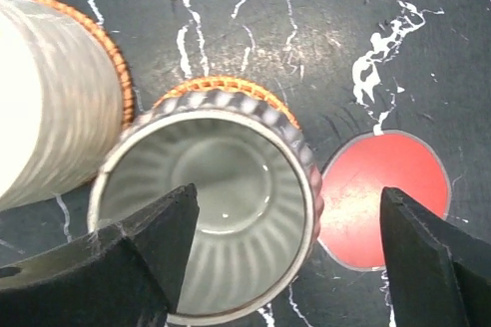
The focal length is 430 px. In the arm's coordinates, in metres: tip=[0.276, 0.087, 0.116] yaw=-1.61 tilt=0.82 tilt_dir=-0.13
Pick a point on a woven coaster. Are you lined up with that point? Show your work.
Woven coaster: pixel (126, 106)
Where the gripper would land if it went straight down: (276, 170)
Gap right in the picture ≈ -0.080 m
Gap up in the picture ≈ 0.036 m
Picture right, in the arm's axes = (cos(yaw), sin(yaw)) = (cos(-1.61), sin(-1.61)) = (-0.039, -0.999)
Picture up, in the arm's axes = (-sin(yaw), cos(yaw)) = (0.999, -0.039)
Move = gap right × picture right + gap up × picture up = -0.080 × (-0.039, -0.999) + 0.036 × (0.999, -0.039) = (0.039, 0.079) m
New position = tip + move = (0.276, 0.087) + (0.039, 0.079) = (0.315, 0.166) m
Distance to move = √(0.039² + 0.079²) = 0.088 m
Lined up (within 0.02 m)? 0.088 ≥ 0.02, so no
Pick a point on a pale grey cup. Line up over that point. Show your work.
Pale grey cup: pixel (215, 141)
Where the gripper would land if it went straight down: (276, 170)
Gap right in the picture ≈ -0.034 m
Gap up in the picture ≈ 0.017 m
Picture right, in the arm's axes = (cos(yaw), sin(yaw)) = (cos(-1.61), sin(-1.61)) = (-0.039, -0.999)
Picture up, in the arm's axes = (-sin(yaw), cos(yaw)) = (0.999, -0.039)
Move = gap right × picture right + gap up × picture up = -0.034 × (-0.039, -0.999) + 0.017 × (0.999, -0.039) = (0.018, 0.033) m
New position = tip + move = (0.276, 0.087) + (0.018, 0.033) = (0.294, 0.120) m
Distance to move = √(0.018² + 0.033²) = 0.038 m
Already lined up (within 0.02 m)? 0.038 ≥ 0.02, so no
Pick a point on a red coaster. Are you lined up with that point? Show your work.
Red coaster: pixel (382, 161)
Where the gripper would land if it went straight down: (276, 170)
Gap right in the picture ≈ 0.064 m
Gap up in the picture ≈ 0.003 m
Picture right, in the arm's axes = (cos(yaw), sin(yaw)) = (cos(-1.61), sin(-1.61)) = (-0.039, -0.999)
Picture up, in the arm's axes = (-sin(yaw), cos(yaw)) = (0.999, -0.039)
Move = gap right × picture right + gap up × picture up = 0.064 × (-0.039, -0.999) + 0.003 × (0.999, -0.039) = (0.001, -0.064) m
New position = tip + move = (0.276, 0.087) + (0.001, -0.064) = (0.277, 0.023) m
Distance to move = √(0.001² + (-0.064)²) = 0.064 m
Lined up (within 0.02 m)? 0.064 ≥ 0.02, so no
